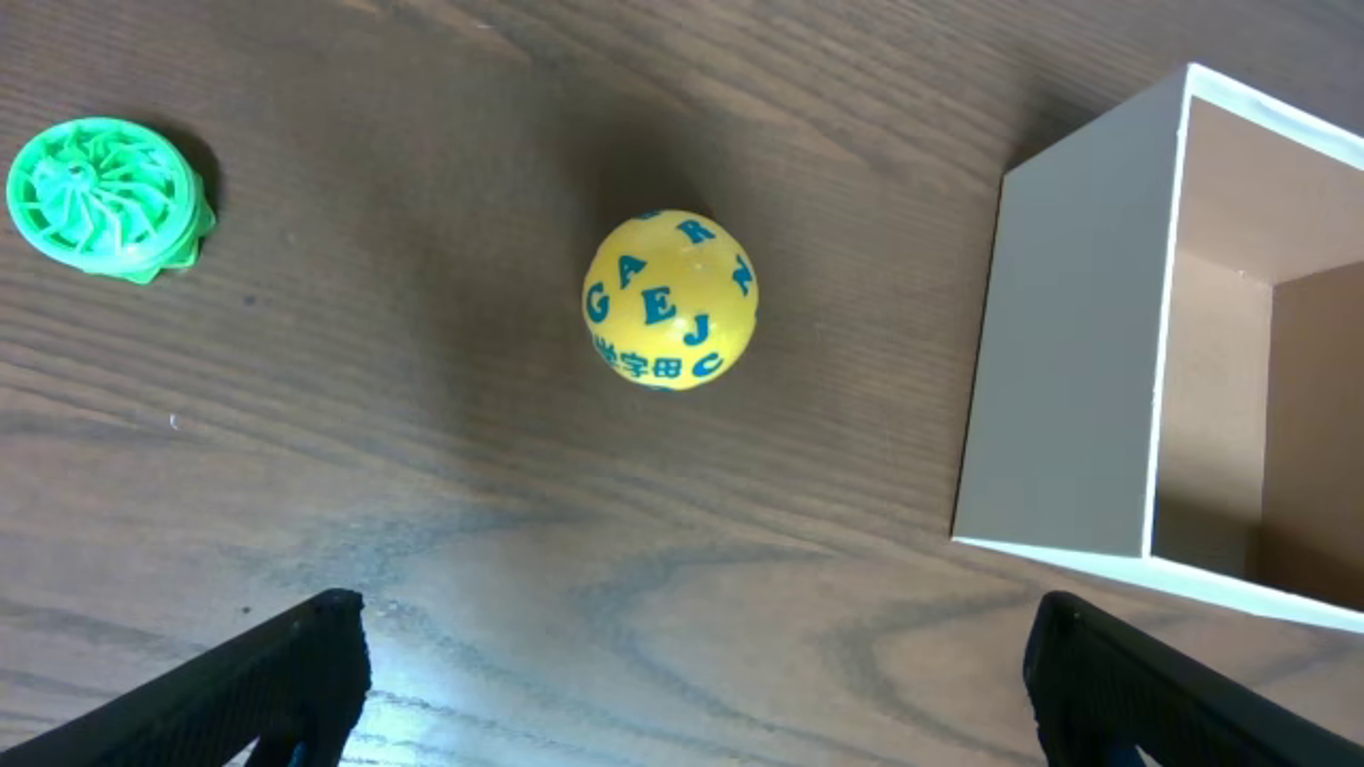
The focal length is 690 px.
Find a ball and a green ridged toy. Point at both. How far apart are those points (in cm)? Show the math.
Ball: pixel (670, 286), depth ≈ 23.0 cm
Green ridged toy: pixel (107, 201), depth ≈ 22.4 cm
Difference across the image ≈ 18.6 cm
Depth difference = 23.0 - 22.4 = 0.6 cm
Total distance = √(difference across the image² + depth difference²) = √(18.6² + 0.6²) = 18.6 cm
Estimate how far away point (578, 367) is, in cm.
28.3
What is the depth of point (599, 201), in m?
0.295
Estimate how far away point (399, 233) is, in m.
0.272
